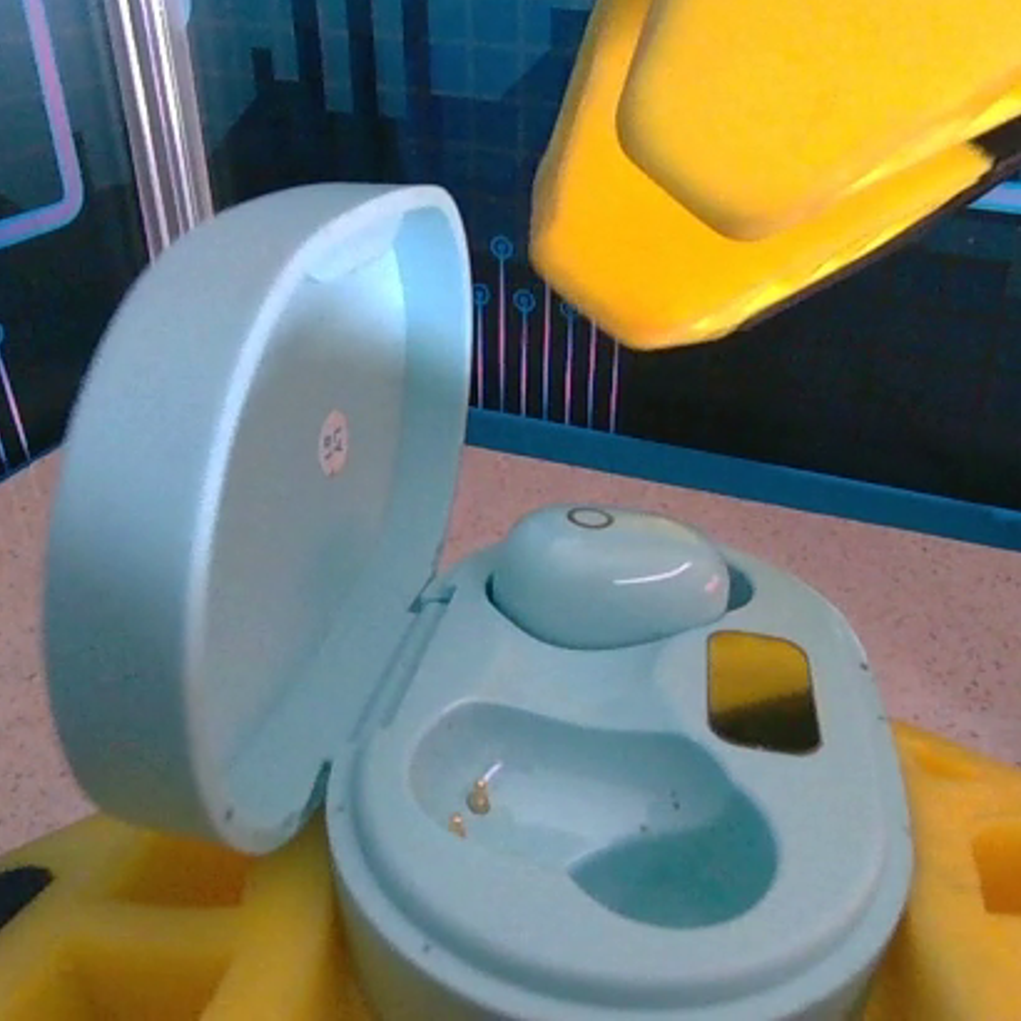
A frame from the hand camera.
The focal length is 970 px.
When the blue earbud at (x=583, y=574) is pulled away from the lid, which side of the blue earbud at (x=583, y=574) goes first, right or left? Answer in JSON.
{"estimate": "right"}
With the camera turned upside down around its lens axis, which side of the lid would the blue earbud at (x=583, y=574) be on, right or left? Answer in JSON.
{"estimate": "left"}
